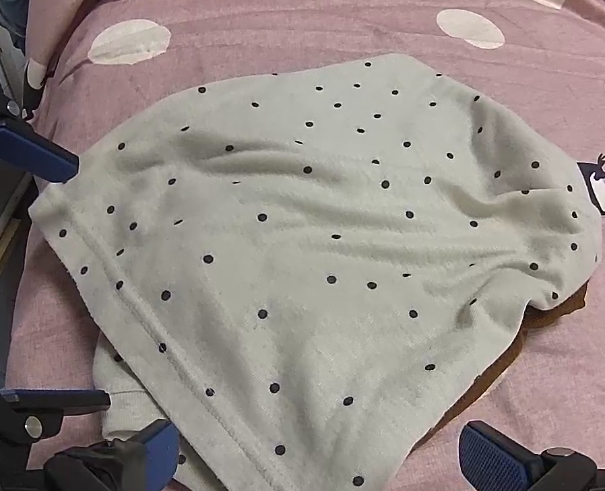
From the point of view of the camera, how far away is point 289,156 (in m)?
0.231

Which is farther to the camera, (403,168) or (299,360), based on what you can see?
(403,168)

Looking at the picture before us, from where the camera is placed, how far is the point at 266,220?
214 millimetres

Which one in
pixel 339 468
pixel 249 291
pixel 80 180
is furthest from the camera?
pixel 80 180

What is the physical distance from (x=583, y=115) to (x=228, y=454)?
0.399 metres

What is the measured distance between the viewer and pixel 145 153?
0.769 feet

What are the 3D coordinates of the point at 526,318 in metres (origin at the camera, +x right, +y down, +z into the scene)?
(0.112, 0.035, 0.232)

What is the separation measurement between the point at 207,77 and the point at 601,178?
0.309 meters

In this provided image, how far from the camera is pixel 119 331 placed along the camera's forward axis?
0.191 metres

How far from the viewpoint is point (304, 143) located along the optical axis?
0.800ft

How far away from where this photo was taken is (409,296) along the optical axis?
20.7 centimetres

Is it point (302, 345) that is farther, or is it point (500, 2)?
point (500, 2)

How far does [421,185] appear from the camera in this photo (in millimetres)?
237

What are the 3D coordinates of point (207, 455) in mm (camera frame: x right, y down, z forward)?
(-36, 76, 171)

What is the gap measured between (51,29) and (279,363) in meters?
0.373

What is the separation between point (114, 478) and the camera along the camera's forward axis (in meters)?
0.088

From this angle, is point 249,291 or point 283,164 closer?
point 249,291

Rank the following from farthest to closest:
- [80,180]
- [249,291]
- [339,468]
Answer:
[80,180] → [249,291] → [339,468]

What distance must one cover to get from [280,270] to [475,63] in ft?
0.977

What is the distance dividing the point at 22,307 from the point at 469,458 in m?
0.240

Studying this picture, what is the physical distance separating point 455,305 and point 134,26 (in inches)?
12.81

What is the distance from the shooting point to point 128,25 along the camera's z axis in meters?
0.362

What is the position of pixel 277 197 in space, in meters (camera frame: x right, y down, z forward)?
(-0.011, -0.021, 0.220)
